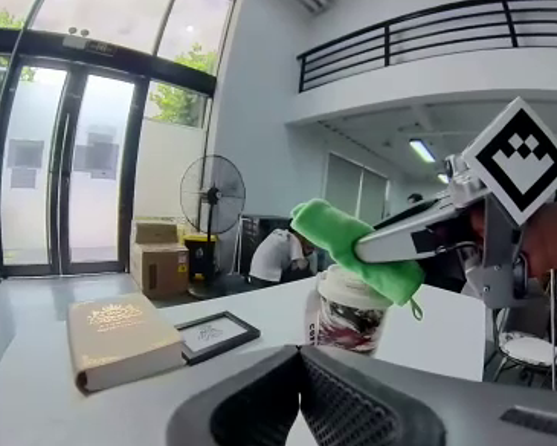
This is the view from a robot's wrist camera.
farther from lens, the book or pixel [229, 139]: pixel [229, 139]
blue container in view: no
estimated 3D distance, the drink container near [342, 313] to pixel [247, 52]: 3.86 m
